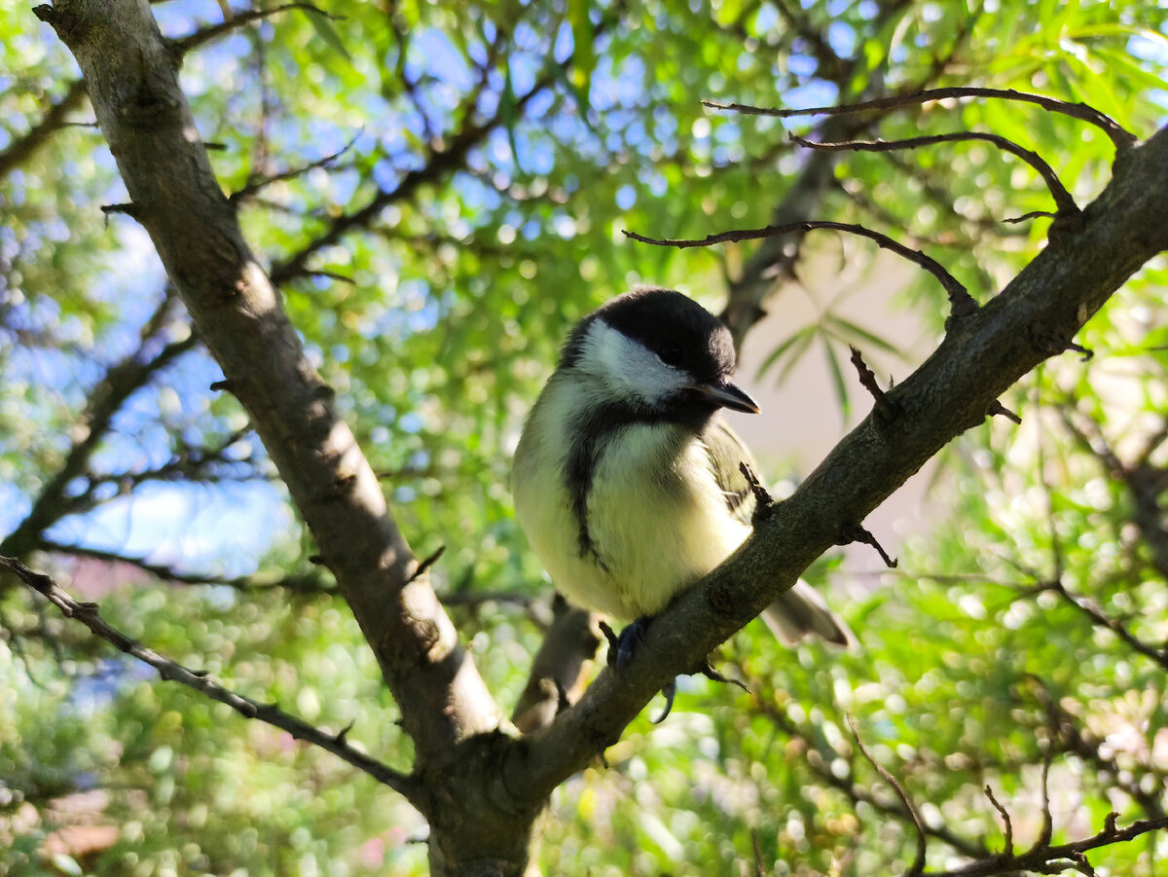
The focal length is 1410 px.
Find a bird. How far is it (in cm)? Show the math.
Location: (644, 468)
Opposite edges: (606, 304), (662, 717)
Size in pixels = √((662 − 606)² + (717 − 304)²) = 417 px
Real size ≈ 7.5 cm
Distance = focal length × real size / size in pixels = 1410 × 7.5 / 417 = 25.4 cm
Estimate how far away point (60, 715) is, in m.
0.257
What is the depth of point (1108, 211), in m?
0.164
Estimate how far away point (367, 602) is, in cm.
21.9
